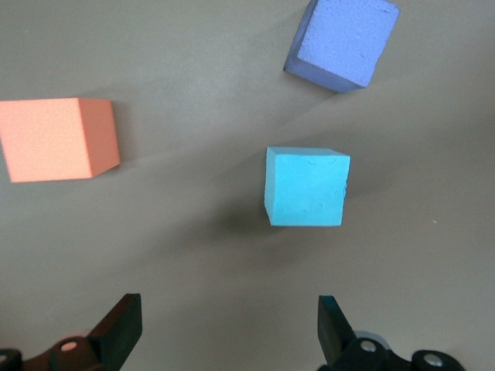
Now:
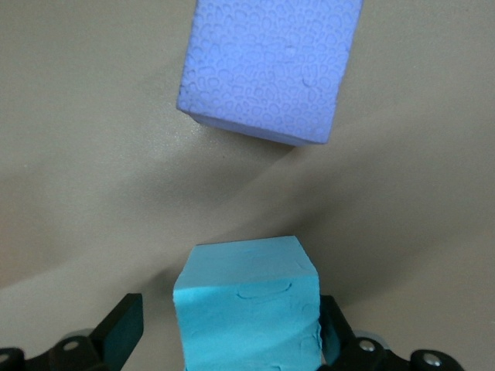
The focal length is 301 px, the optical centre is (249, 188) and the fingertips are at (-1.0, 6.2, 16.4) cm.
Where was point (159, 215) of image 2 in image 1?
[248, 124]
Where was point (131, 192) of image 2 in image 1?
[232, 107]
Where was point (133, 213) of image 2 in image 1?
[232, 120]
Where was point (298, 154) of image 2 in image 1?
[337, 98]
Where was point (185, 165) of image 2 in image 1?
[268, 95]
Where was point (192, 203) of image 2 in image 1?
[270, 119]
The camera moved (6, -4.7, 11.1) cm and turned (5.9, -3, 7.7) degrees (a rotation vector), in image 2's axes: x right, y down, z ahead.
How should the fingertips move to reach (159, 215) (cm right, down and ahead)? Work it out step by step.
Match in image 1: (248, 124)
Lens distortion: small
Without the rotation = (248, 124) rotated by (-5.9, 3, -7.7) degrees = (257, 155)
Disparity in x = 257 - 159 = 98 px
Pixels from centre = 257 - 249 = 8 px
Depth = (focal length * move right - pixels from centre * move ahead) / disparity = (301 * 6 - 8 * 11.1) / 98 = (1806 - 88.8) / 98 = 1717.2 / 98 = 17.5 cm
Right of the camera = (x - centre x) * depth / focal length = (159 - 249) * 17.5 / 301 = -5.2 cm
Down from the camera = (y - centre y) * depth / focal length = (215 - 188) * 17.5 / 301 = 1.6 cm
Offset = (right, down, depth) - fingertips = (-5.2, 1.6, 17.5) - (-1.0, 6.2, 16.4) = (-4.2, -4.6, 1.1) cm
Would closing now pinch that exact spot? no
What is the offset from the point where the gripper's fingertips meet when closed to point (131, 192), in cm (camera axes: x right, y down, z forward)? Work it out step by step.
Match in image 1: (232, 107)
Lens distortion: small
Without the rotation = (232, 107) rotated by (-5.9, 3, -7.7) degrees = (240, 141)
Disparity in x = 240 - 131 = 109 px
Pixels from centre = 240 - 249 = -9 px
Depth = (focal length * move right - pixels from centre * move ahead) / disparity = (301 * 6 - (-9) * 11.1) / 109 = (1806 - (-99.9)) / 109 = 1905.9 / 109 = 17.5 cm
Right of the camera = (x - centre x) * depth / focal length = (131 - 249) * 17.5 / 301 = -6.9 cm
Down from the camera = (y - centre y) * depth / focal length = (192 - 188) * 17.5 / 301 = 0.2 cm
Offset = (right, down, depth) - fingertips = (-6.9, 0.2, 17.5) - (-1.0, 6.2, 16.4) = (-5.9, -6.0, 1.1) cm
Would closing now pinch that exact spot? no
